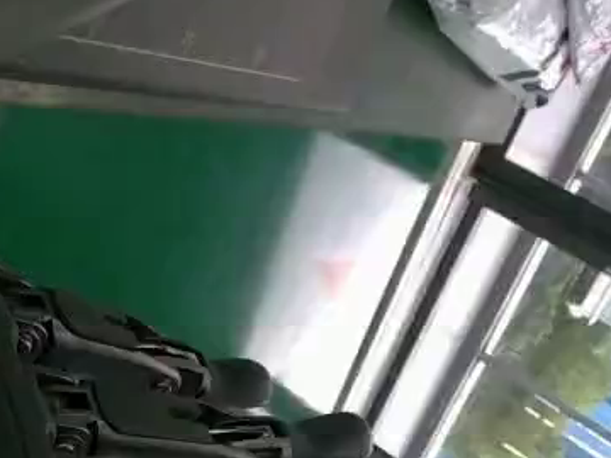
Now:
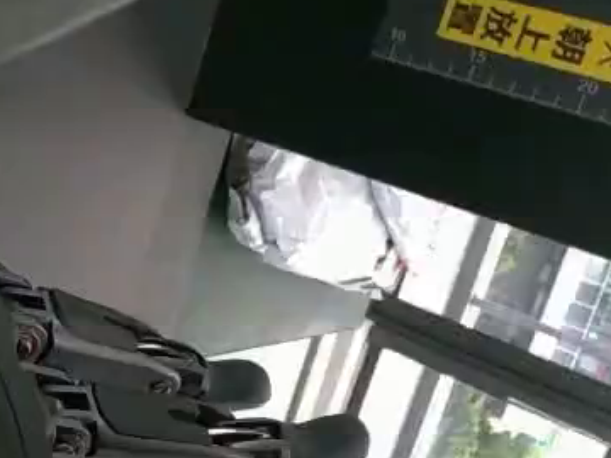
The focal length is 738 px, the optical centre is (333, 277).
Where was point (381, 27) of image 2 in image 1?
out of view
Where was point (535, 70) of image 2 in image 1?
out of view
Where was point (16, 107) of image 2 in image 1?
out of view
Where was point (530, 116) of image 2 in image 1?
out of view
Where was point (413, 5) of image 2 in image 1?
out of view
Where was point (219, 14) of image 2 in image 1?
out of view
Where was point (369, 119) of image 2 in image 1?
out of view
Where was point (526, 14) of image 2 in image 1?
out of view
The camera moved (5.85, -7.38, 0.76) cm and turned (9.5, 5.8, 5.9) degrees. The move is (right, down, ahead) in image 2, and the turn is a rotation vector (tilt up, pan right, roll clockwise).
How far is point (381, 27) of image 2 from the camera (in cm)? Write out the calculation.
In image 1: out of view, so can't triangulate
Depth ≈ 33.5 cm
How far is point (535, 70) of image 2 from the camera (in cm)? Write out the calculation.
In image 1: out of view, so can't triangulate
Depth ≈ 30.8 cm
